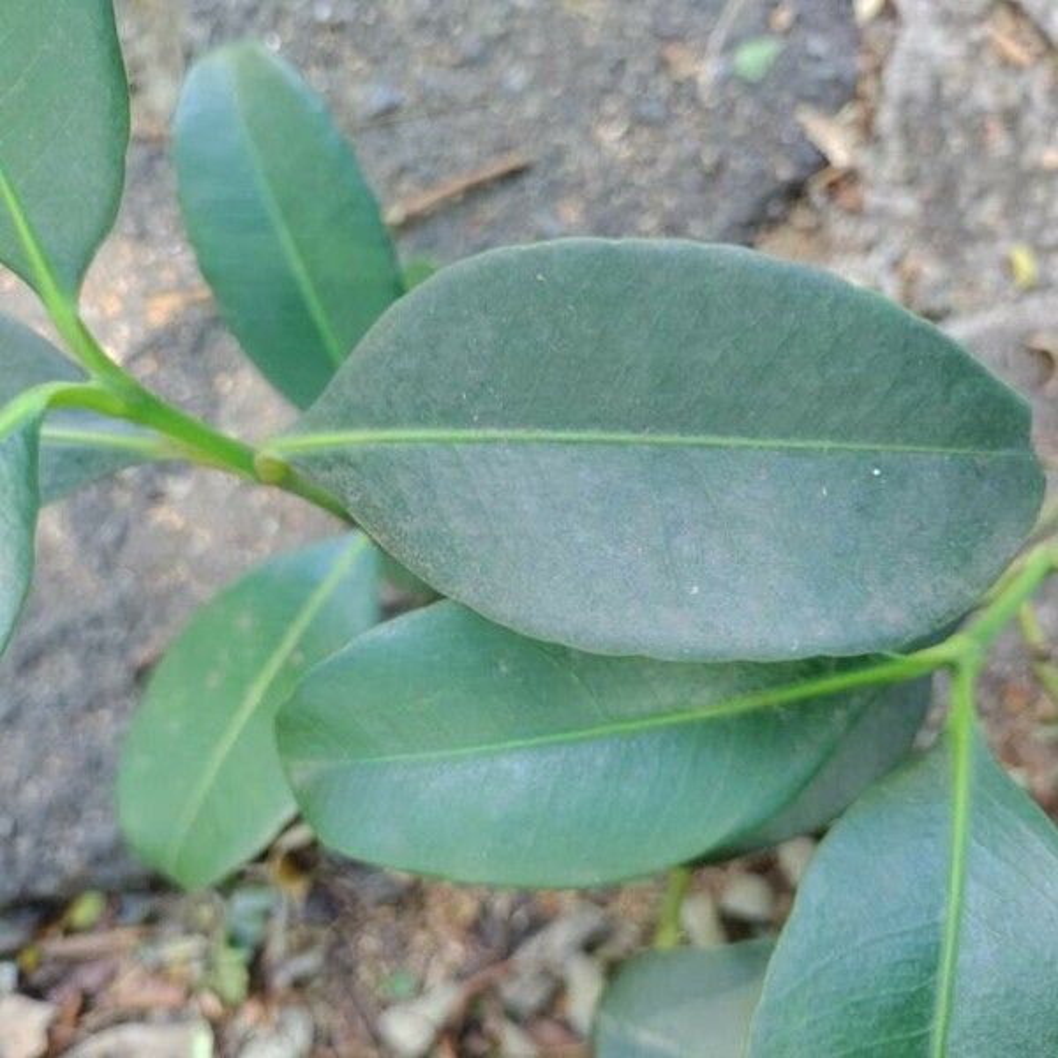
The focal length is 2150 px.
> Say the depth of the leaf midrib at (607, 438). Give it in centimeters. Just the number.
28.3
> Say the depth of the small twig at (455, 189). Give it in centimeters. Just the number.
47.5
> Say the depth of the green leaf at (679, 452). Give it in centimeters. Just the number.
28.2
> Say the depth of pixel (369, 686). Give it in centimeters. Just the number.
31.7
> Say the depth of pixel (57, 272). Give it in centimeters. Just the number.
30.7
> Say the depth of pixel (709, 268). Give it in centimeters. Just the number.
27.4
